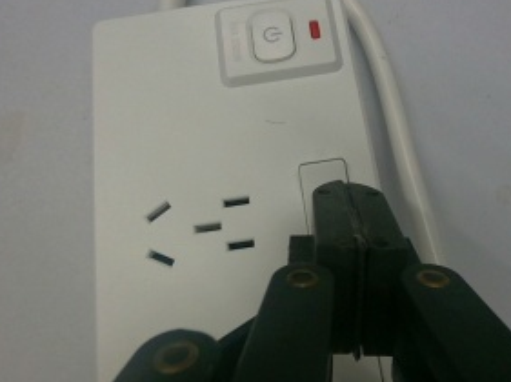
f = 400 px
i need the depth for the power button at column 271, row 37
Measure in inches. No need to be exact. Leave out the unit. 5
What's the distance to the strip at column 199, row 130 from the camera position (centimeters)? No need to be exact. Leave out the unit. 12
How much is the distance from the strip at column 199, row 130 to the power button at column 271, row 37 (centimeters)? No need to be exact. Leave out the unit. 4
